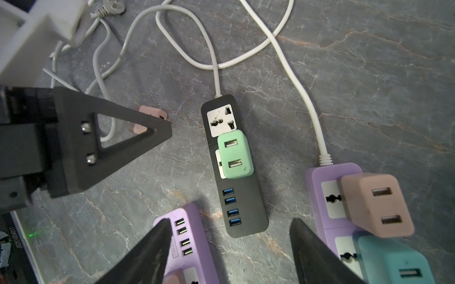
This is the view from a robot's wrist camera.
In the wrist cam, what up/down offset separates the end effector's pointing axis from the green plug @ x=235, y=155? up: 0.007m
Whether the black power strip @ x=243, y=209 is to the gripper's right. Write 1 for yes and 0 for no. 1
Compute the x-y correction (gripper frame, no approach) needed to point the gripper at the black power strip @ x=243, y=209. right: 0.018m, down: 0.062m
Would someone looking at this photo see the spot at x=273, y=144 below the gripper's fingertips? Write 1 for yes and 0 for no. 0
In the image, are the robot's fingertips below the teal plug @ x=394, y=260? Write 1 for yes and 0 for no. 0
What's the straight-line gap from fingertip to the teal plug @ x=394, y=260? approximately 0.119m
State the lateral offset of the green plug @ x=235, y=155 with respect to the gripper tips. right: 0.007m
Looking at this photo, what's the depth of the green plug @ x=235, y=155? approximately 0.148m
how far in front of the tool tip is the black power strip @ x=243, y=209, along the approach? approximately 0.065m
